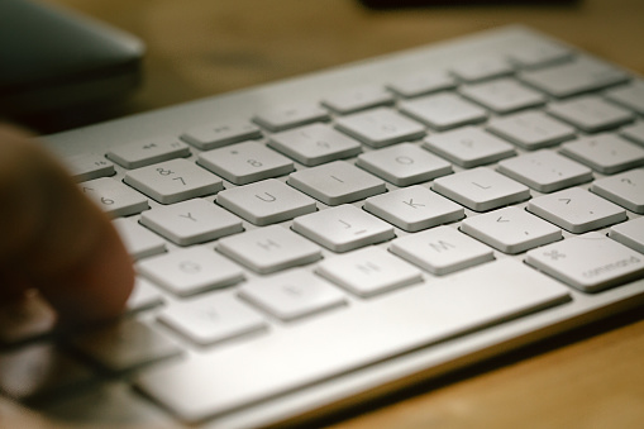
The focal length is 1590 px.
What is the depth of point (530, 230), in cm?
36.0
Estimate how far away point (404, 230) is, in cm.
36.1
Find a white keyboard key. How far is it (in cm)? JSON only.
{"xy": [346, 334], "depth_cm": 31.4}
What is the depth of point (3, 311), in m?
0.32
